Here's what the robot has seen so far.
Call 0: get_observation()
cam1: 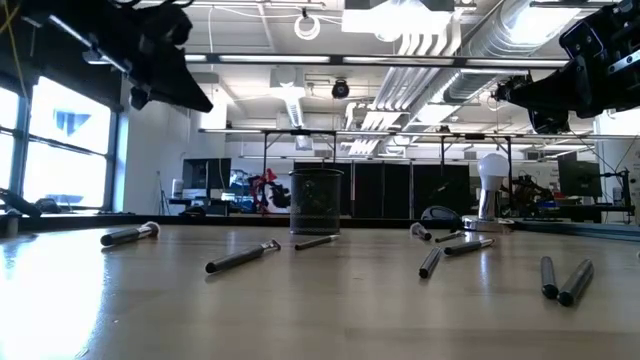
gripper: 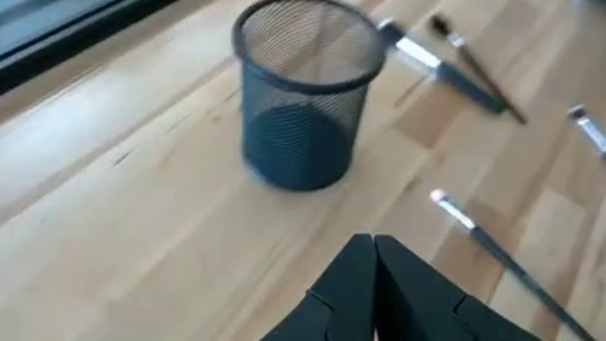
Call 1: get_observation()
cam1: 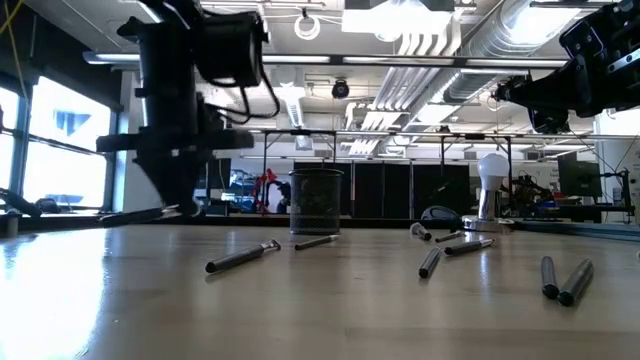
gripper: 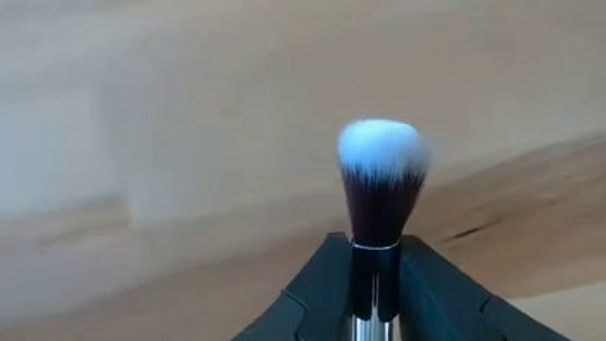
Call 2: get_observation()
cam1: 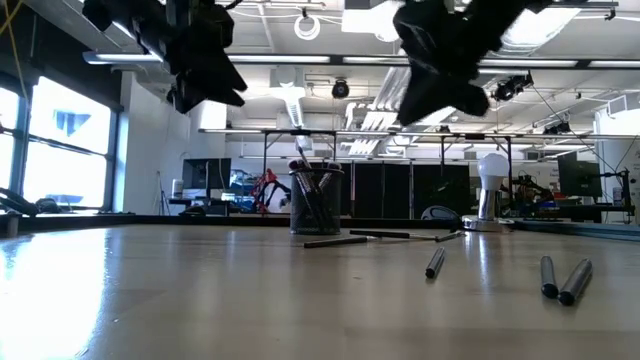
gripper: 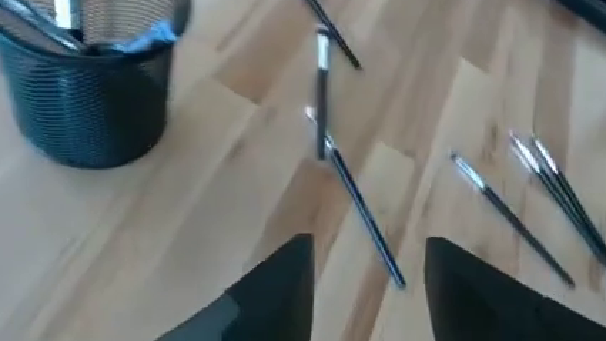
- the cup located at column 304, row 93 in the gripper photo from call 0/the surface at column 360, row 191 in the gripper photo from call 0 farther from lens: the surface at column 360, row 191 in the gripper photo from call 0
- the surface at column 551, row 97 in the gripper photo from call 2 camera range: 451 mm
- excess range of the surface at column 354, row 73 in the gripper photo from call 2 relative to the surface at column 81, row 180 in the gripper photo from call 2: 109 mm
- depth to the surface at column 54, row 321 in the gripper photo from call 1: 146 mm
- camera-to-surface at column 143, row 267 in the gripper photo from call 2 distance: 253 mm
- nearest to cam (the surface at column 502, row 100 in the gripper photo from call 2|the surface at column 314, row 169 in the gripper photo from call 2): the surface at column 314, row 169 in the gripper photo from call 2
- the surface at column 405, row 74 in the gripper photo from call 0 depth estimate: 409 mm
